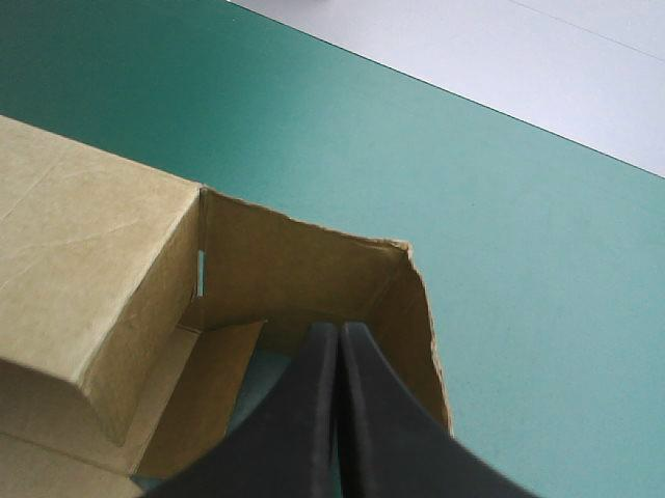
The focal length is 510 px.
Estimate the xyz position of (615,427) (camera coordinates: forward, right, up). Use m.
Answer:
(0.412, 0.226, -0.162)

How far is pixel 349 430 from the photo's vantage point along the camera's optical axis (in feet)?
0.284

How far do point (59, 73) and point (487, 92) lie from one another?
44.5 cm

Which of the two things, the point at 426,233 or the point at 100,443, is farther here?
the point at 426,233

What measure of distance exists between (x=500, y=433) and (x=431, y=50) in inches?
16.63

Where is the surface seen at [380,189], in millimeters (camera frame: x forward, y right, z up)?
(491, 47, 34)

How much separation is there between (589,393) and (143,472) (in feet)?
1.126

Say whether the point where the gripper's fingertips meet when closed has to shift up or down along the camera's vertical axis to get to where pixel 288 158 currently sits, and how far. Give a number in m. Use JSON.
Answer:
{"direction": "up", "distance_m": 0.096}

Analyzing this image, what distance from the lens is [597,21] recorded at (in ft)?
2.308

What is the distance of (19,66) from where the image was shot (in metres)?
0.483

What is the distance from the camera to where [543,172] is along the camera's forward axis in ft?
1.779

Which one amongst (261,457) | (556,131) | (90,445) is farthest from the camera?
(556,131)

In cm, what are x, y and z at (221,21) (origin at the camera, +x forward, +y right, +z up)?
(57.0, -12.1, 22.5)

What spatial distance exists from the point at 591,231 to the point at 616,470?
0.720 feet

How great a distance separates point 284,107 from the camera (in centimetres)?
52.1

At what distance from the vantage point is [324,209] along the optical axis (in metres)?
0.466

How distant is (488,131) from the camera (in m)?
0.559

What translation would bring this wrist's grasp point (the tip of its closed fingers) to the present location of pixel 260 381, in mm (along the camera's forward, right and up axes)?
(255, -53, -83)

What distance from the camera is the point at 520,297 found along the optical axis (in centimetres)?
45.7

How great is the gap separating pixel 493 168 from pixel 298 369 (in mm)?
477

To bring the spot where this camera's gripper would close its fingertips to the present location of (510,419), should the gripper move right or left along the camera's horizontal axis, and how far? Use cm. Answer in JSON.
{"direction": "right", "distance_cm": 13.7}

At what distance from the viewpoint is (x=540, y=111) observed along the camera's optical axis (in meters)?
0.588

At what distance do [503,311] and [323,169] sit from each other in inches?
8.15

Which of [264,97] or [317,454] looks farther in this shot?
[264,97]

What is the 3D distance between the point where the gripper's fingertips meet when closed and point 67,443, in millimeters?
292

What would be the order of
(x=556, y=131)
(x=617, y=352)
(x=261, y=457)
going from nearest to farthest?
(x=261, y=457) → (x=617, y=352) → (x=556, y=131)

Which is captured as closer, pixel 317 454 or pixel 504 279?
pixel 317 454
